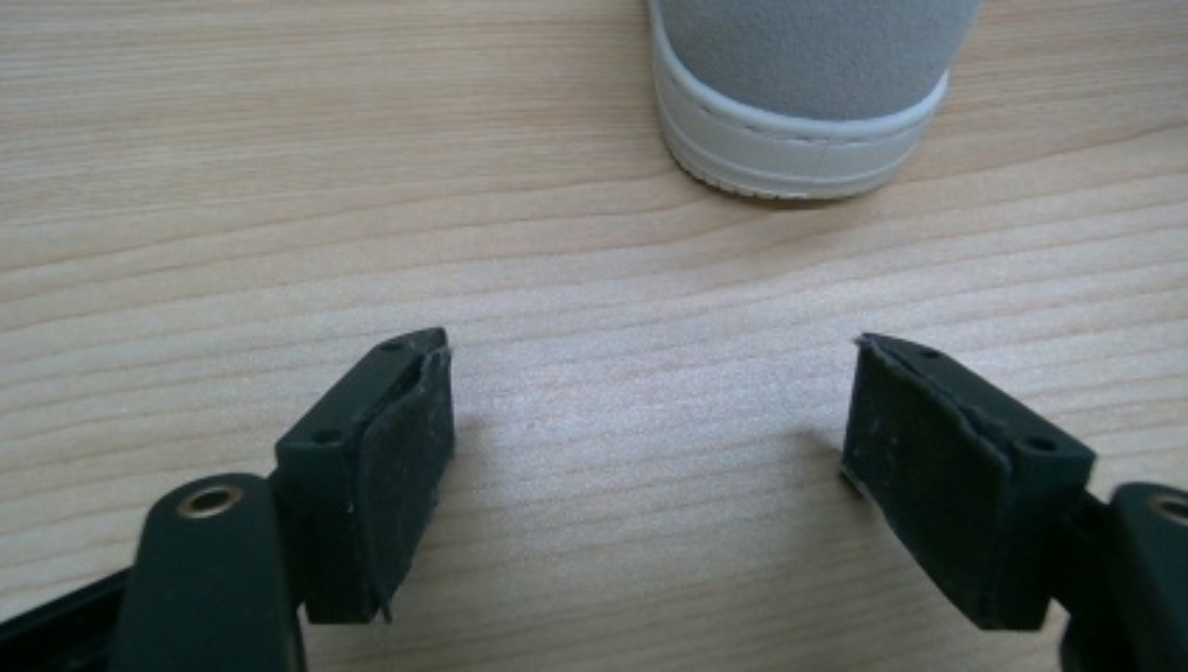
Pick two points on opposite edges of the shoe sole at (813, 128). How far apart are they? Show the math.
Real size ≈ 5.4 cm
Edges: (657, 87), (909, 153)
Apparent size = √((909 − 657)² + (153 − 87)²) = 260 px
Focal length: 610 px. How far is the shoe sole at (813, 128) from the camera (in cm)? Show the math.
Depth = focal length × real size / apparent size = 610 × 5.4 / 260 = 12.7 cm
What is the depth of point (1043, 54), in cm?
16.1
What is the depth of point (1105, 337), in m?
0.119
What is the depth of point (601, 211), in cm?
13.4
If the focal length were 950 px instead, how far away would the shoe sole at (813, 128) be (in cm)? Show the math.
Depth = focal length × real size / apparent size = 950 × 5.4 / 260 = 19.7 cm
